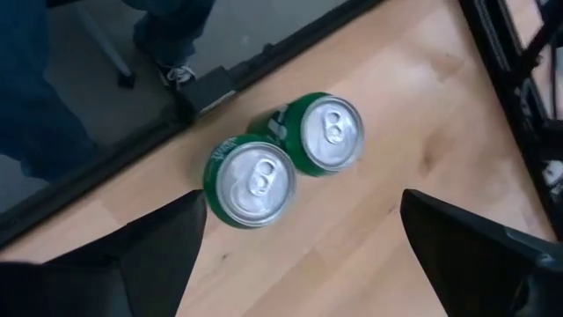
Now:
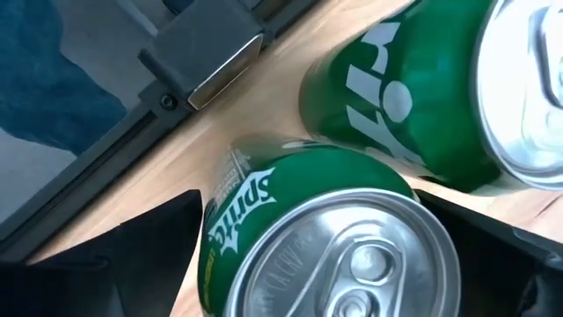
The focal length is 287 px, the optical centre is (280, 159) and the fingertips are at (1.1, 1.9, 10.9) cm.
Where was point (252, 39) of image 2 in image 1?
[230, 91]
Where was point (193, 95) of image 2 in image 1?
[199, 114]
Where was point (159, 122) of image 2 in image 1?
[168, 128]
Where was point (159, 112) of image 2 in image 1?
[170, 122]
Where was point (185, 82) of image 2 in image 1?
[196, 106]
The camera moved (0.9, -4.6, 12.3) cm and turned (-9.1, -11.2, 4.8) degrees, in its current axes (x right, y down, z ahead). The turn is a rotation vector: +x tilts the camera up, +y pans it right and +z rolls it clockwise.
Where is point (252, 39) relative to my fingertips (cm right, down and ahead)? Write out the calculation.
Same point in image 1: (230, 91)
Lens distortion: small
With the camera's turn undone = (230, 91) rotated by (9.1, 11.2, -4.8) degrees = (278, 44)
Disparity in x = 278 - 252 = 26 px
Pixels from centre = 278 - 280 = -2 px
Depth = (focal length * move right - pixels from centre * move ahead) / disparity = (287 * 0.9 - (-2) * 12.3) / 26 = (258.3 - (-24.6)) / 26 = 282.9 / 26 = 10.9 cm
Right of the camera = (x - centre x) * depth / focal length = (252 - 280) * 10.9 / 287 = -1.1 cm
Down from the camera = (y - centre y) * depth / focal length = (39 - 159) * 10.9 / 287 = -4.6 cm
From the fingertips = (right, down, depth) - fingertips = (-1.1, -4.6, 10.9) - (1.1, 1.9, 10.9) = (-2.2, -6.5, 0.0) cm
If I closed now, would that point be between the fingertips? no
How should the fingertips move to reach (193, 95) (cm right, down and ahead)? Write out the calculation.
Same point in image 1: (199, 114)
Lens distortion: small
With the camera's turn undone = (199, 114) rotated by (9.1, 11.2, -4.8) degrees = (250, 73)
Disparity in x = 250 - 193 = 57 px
Pixels from centre = 250 - 280 = -30 px
Depth = (focal length * move right - pixels from centre * move ahead) / disparity = (287 * 0.9 - (-30) * 12.3) / 57 = (258.3 - (-369)) / 57 = 627.3 / 57 = 11.0 cm
Right of the camera = (x - centre x) * depth / focal length = (193 - 280) * 11.0 / 287 = -3.3 cm
Down from the camera = (y - centre y) * depth / focal length = (95 - 159) * 11.0 / 287 = -2.5 cm
From the fingertips = (right, down, depth) - fingertips = (-3.3, -2.5, 11.0) - (1.1, 1.9, 10.9) = (-4.4, -4.4, 0.1) cm
If I closed now, would that point be between the fingertips? no
